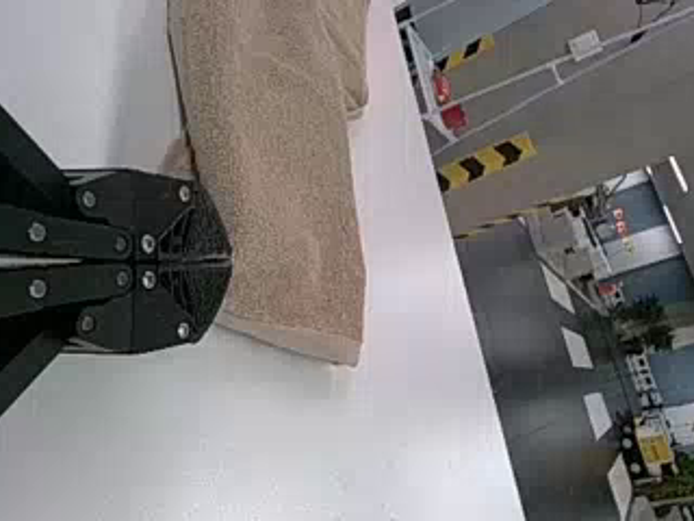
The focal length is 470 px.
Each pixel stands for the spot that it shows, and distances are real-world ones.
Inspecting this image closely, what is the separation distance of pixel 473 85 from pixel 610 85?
0.664m

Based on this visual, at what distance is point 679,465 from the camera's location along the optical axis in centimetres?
703.3

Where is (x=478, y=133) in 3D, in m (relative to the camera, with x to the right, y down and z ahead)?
(0.652, -0.628, 2.277)

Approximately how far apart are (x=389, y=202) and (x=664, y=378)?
14.987 m

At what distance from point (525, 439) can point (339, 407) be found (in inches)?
135.69

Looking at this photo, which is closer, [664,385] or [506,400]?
[506,400]

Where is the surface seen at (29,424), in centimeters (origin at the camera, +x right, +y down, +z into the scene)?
(-11.2, 5.8, 17.6)

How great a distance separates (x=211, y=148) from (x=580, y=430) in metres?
5.726

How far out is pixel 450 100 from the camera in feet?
7.246

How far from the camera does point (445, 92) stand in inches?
86.86

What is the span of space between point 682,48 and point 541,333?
144.08 inches

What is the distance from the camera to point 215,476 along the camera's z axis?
0.225 meters

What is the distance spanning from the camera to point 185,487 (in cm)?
21.2

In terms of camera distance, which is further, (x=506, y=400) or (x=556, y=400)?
(x=556, y=400)

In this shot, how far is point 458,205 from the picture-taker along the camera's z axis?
2.627 metres

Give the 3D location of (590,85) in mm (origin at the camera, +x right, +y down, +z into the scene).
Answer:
(1095, -784, 2009)

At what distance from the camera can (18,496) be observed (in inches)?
6.55

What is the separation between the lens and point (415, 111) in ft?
2.198

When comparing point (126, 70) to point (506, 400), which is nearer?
point (126, 70)

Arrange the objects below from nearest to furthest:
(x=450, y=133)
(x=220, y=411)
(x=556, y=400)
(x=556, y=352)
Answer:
(x=220, y=411) < (x=450, y=133) < (x=556, y=400) < (x=556, y=352)

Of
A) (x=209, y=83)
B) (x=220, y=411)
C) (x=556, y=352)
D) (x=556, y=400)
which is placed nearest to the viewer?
(x=220, y=411)

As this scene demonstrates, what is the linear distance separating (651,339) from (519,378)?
1141.1 cm

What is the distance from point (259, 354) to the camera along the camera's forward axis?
0.901ft
